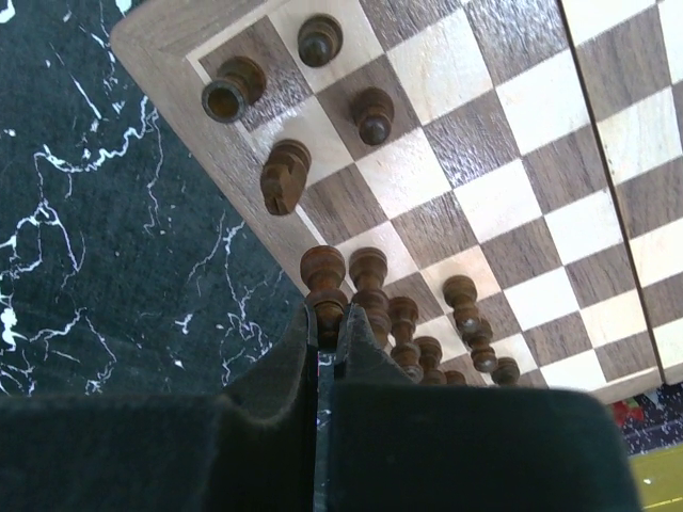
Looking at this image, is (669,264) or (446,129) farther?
(669,264)

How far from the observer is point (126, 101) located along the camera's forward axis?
20.1 centimetres

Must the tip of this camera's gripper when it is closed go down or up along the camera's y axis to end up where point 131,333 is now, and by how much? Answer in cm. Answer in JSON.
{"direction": "down", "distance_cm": 2.6}

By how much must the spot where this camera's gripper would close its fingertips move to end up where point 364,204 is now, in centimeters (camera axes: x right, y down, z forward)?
(1.2, -4.1, 4.8)

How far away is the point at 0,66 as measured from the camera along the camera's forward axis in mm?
194

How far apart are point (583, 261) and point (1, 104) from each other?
0.875ft

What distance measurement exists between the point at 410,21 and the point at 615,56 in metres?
0.075

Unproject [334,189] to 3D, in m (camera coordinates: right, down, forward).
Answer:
(-0.003, -0.028, 0.194)

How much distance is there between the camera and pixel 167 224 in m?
0.234

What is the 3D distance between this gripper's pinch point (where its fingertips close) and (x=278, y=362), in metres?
0.056

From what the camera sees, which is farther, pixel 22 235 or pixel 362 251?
pixel 22 235

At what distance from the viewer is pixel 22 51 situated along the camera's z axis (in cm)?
19.1

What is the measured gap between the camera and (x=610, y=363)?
24.5cm

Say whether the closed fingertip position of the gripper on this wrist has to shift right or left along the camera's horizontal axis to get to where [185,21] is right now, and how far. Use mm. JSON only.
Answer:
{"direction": "left", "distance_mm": 51}

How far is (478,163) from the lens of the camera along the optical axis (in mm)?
185

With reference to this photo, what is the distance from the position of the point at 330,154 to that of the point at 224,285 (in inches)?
4.22

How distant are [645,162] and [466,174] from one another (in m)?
0.072

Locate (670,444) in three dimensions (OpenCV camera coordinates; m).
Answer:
(0.175, 0.100, 0.236)

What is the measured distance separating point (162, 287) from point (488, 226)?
0.570ft

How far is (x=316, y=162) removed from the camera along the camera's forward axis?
188 millimetres

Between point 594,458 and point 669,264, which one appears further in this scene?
point 669,264

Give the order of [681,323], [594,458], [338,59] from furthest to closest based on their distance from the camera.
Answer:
[681,323] → [338,59] → [594,458]

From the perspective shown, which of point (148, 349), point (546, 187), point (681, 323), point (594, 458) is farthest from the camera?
point (148, 349)

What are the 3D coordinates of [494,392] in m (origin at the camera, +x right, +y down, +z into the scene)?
(0.011, 0.010, 0.033)

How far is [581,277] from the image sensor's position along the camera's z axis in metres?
0.215

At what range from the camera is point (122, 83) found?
7.75 inches

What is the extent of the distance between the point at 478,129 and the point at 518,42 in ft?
0.107
